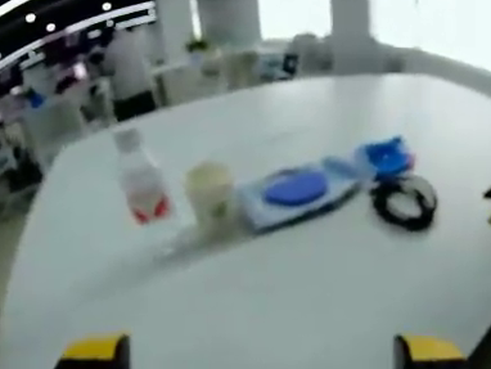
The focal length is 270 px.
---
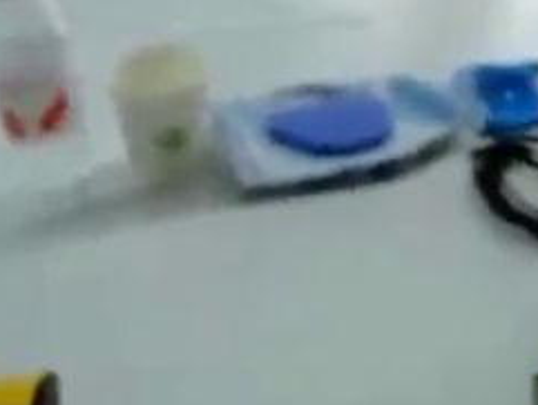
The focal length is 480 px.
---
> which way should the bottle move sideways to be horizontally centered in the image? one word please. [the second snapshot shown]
right
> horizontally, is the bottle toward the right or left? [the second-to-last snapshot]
left
